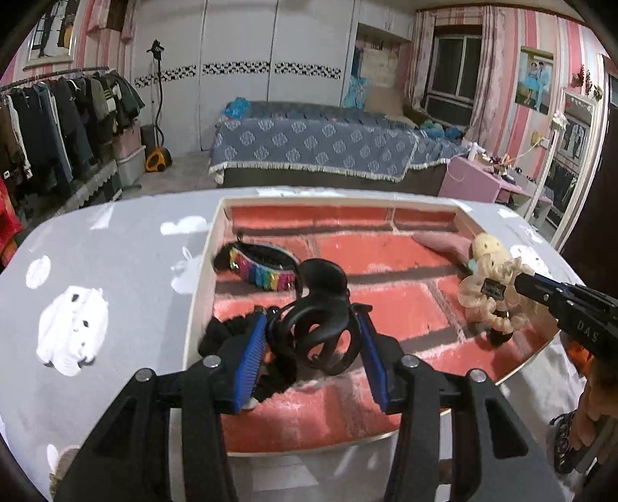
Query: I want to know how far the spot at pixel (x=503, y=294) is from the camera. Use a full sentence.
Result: The depth of the spot at pixel (x=503, y=294) is 162 mm.
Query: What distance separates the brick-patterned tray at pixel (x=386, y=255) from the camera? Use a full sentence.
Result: In this image, the depth of the brick-patterned tray at pixel (x=386, y=255) is roughly 247 mm.
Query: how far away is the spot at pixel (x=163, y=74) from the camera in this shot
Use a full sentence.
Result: In camera coordinates, the spot at pixel (x=163, y=74) has a depth of 2008 mm.
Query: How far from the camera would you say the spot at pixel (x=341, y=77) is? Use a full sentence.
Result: Seen from the camera, the spot at pixel (x=341, y=77) lies at a depth of 2637 mm.
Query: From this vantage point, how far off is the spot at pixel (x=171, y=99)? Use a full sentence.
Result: The distance between the camera and the spot at pixel (x=171, y=99) comes out to 2272 mm.
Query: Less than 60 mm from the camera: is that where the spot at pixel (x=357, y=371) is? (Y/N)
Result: N
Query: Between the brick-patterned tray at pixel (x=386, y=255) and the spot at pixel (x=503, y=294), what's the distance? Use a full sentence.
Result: Taking depth into account, the brick-patterned tray at pixel (x=386, y=255) and the spot at pixel (x=503, y=294) are 132 mm apart.
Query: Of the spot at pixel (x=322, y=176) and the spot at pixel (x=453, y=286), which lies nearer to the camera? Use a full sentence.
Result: Of the spot at pixel (x=322, y=176) and the spot at pixel (x=453, y=286), the lower depth value goes to the spot at pixel (x=453, y=286).
